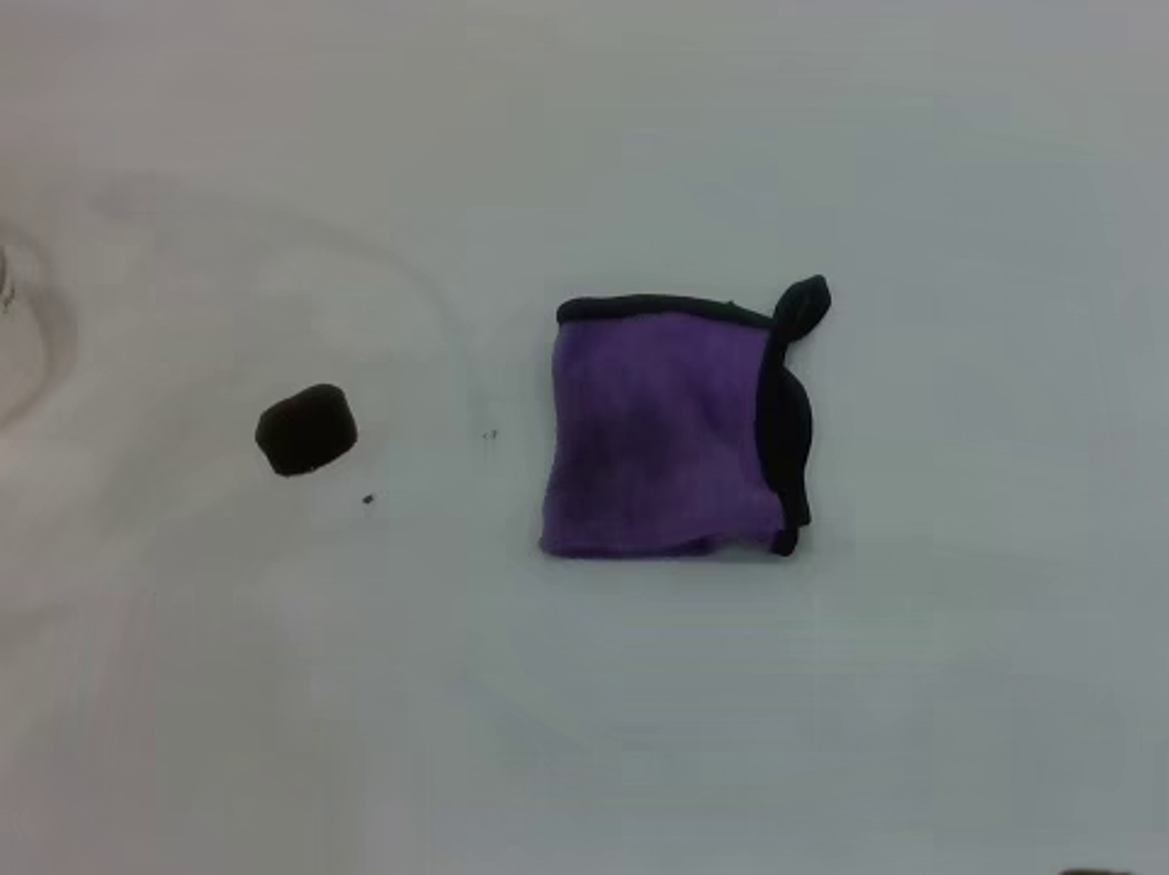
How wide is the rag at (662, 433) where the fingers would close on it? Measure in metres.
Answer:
0.104 metres wide.
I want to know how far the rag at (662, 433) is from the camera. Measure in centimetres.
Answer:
The depth is 58.5 centimetres.
